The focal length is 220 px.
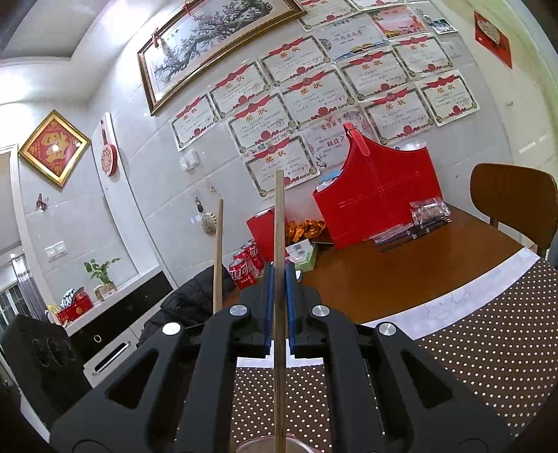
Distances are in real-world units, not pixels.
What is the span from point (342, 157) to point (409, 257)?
0.486 m

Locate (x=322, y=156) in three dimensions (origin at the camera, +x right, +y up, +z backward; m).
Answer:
(0.163, 0.228, -0.810)

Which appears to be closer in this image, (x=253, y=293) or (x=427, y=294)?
(x=253, y=293)

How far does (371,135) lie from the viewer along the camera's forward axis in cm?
73.3

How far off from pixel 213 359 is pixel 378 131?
86.0 centimetres

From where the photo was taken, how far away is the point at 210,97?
34.05 inches

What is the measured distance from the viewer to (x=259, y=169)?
0.894 metres

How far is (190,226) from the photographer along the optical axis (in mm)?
1077

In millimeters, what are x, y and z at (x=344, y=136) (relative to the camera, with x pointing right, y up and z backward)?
(245, 304, -765)

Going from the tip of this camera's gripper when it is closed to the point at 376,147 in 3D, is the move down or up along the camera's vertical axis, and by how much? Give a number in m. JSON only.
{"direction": "up", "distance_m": 0.230}

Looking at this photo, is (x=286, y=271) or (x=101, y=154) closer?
(x=286, y=271)

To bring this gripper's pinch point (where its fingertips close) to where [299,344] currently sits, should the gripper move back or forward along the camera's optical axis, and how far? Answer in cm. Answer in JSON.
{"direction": "back", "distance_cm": 6.3}

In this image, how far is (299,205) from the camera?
2.905 ft

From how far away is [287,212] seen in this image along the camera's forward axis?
90.6cm

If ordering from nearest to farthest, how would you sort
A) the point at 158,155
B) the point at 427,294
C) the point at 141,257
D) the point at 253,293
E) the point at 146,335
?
1. the point at 253,293
2. the point at 427,294
3. the point at 146,335
4. the point at 158,155
5. the point at 141,257

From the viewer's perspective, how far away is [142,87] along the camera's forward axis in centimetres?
94.8

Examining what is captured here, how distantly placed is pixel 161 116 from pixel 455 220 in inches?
53.53

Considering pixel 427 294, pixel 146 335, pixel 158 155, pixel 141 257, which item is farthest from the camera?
pixel 141 257

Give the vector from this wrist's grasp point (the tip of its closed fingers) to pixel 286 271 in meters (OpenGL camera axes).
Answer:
(0.002, 0.006, 0.015)

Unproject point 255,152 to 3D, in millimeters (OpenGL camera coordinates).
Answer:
(-106, 266, -879)

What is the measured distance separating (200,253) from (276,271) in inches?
42.92

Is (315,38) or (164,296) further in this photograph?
(164,296)

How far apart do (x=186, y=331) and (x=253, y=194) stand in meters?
0.877

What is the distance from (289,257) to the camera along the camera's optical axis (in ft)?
2.508

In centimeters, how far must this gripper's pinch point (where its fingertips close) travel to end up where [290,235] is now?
68.1

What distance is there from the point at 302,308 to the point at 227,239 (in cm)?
98.2

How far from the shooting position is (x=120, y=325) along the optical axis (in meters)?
0.782
